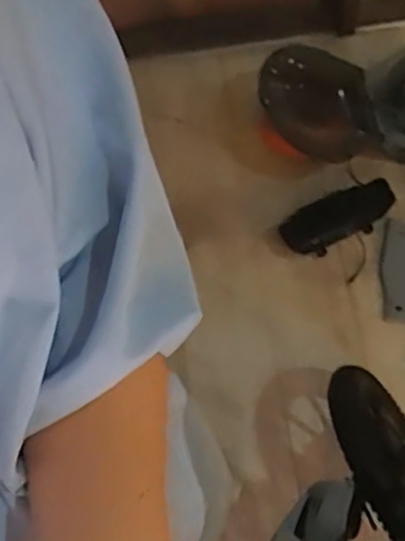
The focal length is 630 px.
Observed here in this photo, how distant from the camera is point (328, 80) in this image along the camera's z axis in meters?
1.408

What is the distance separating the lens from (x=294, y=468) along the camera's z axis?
136.8 centimetres

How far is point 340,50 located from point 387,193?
438 millimetres

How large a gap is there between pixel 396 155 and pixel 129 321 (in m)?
1.288

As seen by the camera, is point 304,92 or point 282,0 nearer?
point 304,92

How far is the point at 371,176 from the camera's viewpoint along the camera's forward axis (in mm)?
1499

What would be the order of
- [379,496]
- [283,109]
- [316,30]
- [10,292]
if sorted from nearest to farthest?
[10,292] → [379,496] → [283,109] → [316,30]

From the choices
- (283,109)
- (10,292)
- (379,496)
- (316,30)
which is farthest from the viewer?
(316,30)

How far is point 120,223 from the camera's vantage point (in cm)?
33.1

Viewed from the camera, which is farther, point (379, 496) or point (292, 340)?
point (292, 340)

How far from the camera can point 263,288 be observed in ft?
4.840

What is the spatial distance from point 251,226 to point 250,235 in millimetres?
23

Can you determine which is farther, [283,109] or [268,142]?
[268,142]

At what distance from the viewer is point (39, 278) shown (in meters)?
0.306

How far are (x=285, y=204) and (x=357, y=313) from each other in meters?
0.304

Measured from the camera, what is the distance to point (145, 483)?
0.304 metres

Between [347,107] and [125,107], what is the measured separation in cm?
118.4

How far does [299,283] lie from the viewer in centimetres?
146.9

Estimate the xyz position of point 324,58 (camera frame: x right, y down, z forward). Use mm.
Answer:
(280, -485, 1427)

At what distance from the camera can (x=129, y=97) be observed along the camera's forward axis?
0.325 metres

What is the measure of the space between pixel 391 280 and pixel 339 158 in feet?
1.016

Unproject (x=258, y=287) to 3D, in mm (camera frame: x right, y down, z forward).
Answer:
(132, 40, 1480)

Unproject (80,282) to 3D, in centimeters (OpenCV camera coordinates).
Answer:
(-6.3, 0.6, 33.3)
